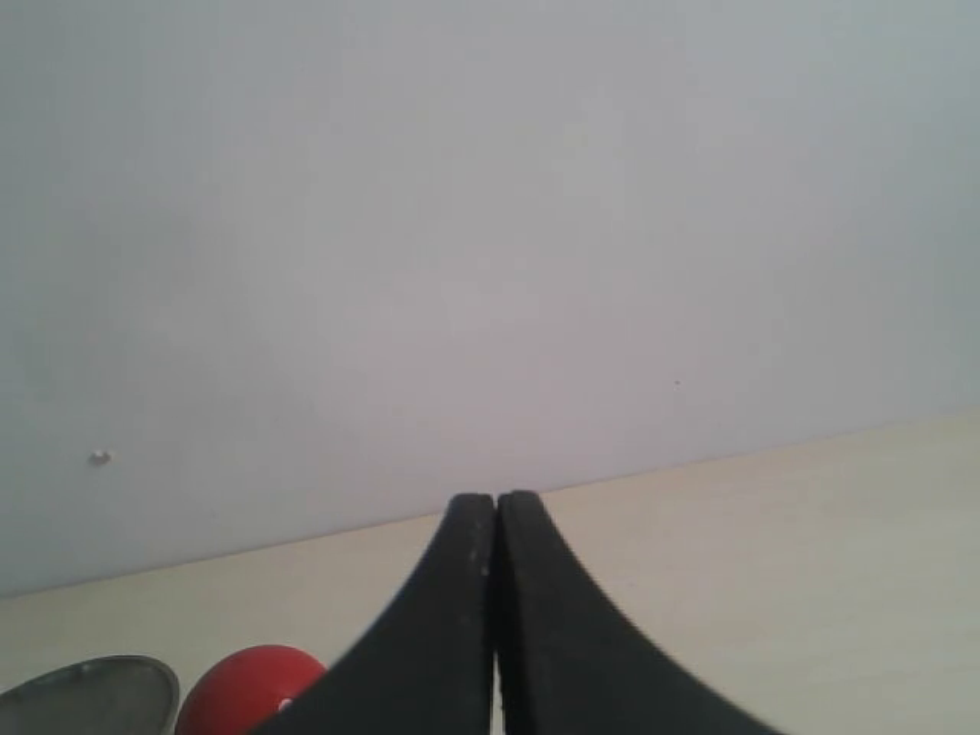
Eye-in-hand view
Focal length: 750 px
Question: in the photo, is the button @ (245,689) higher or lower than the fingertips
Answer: In the photo, the button @ (245,689) appears lower than the fingertips.

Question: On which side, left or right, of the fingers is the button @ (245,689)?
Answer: From what I can see, left.

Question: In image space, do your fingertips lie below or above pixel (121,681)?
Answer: In the photo, the fingertips are above pixel (121,681).

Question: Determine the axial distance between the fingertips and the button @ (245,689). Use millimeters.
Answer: 219 mm or so.

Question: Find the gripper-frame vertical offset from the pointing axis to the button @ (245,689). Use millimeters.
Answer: Looks like 246 mm down.

